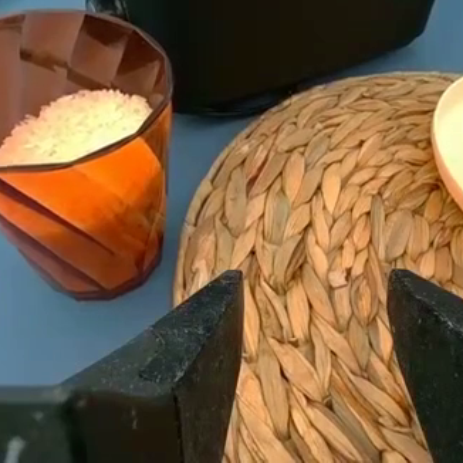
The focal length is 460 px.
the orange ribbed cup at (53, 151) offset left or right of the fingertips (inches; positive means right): -4.2
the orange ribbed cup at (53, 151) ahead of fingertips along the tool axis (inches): 3.6
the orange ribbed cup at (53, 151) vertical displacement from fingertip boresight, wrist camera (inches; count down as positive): -0.5
